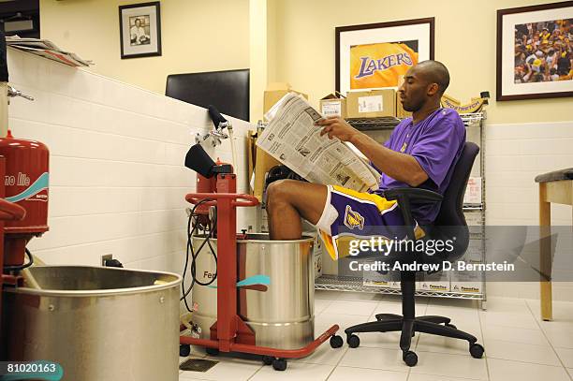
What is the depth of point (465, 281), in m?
3.191
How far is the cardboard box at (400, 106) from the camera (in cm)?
335.0
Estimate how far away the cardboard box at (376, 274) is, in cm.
336.1
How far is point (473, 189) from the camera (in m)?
3.217
